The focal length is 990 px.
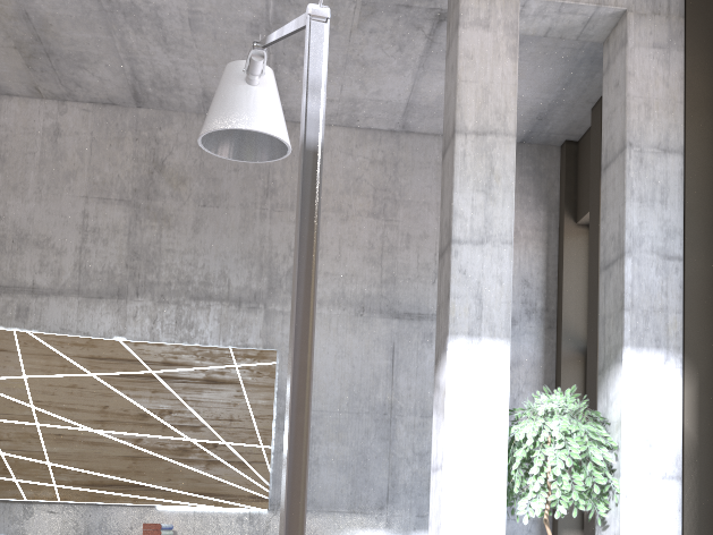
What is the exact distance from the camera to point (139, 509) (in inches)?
357

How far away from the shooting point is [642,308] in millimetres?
6372

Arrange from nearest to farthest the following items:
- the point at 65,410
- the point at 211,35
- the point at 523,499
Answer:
1. the point at 523,499
2. the point at 211,35
3. the point at 65,410

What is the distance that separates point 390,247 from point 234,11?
2.83m

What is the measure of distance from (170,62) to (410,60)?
6.86 feet

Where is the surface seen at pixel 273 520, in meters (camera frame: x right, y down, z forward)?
(-0.78, 2.36, 9.14)

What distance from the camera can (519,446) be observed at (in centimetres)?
631

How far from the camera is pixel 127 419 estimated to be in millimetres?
9188

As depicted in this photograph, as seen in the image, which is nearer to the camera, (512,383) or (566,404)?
(566,404)

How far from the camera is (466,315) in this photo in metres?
6.27

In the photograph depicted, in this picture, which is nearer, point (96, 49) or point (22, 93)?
point (96, 49)

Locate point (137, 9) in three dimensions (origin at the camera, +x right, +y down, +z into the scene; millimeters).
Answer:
(-1682, -1969, 8145)

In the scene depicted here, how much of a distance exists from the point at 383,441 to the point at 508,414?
3.43 meters

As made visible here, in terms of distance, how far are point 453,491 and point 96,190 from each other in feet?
17.3

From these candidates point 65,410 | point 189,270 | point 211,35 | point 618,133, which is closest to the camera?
point 618,133

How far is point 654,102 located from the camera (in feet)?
22.1

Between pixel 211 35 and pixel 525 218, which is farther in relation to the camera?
pixel 525 218

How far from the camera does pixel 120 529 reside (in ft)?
29.6

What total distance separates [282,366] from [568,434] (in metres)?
4.01

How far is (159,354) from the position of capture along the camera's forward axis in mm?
9403

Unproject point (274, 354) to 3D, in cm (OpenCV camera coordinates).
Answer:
(-78, 83, 950)

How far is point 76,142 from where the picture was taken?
9873 millimetres

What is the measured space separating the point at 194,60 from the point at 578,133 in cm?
374
